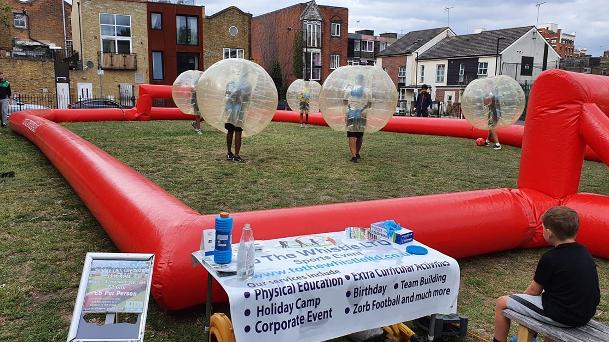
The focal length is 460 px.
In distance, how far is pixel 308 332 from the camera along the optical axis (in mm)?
2662

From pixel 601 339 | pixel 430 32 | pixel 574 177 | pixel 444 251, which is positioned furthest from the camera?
pixel 430 32

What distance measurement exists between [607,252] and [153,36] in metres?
35.3

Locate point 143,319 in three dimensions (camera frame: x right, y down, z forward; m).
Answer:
(-0.87, 0.80, 2.50)

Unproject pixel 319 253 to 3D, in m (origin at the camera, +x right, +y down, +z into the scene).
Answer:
(0.10, 0.55, 3.10)

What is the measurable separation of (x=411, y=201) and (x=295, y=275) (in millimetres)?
2250

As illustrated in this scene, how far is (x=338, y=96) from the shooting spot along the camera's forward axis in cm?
936

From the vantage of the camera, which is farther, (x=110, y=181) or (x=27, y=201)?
(x=27, y=201)

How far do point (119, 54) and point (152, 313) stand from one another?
33.7 m

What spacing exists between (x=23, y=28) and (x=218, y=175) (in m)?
43.3

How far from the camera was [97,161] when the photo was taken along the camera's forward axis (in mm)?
6056

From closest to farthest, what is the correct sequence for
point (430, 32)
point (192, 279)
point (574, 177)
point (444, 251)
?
1. point (192, 279)
2. point (444, 251)
3. point (574, 177)
4. point (430, 32)

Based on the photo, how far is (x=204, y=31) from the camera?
36.4m

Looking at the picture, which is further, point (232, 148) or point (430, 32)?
point (430, 32)

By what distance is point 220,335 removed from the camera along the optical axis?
9.29 ft

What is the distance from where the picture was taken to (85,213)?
600 cm

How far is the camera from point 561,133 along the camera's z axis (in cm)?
537

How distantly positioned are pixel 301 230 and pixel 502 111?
968cm

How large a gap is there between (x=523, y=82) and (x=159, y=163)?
39.1 m

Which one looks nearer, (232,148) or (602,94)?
(602,94)

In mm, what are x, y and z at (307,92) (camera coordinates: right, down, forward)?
(132, -3137, 18482)

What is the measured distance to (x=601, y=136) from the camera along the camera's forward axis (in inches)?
201

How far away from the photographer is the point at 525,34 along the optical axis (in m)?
39.1
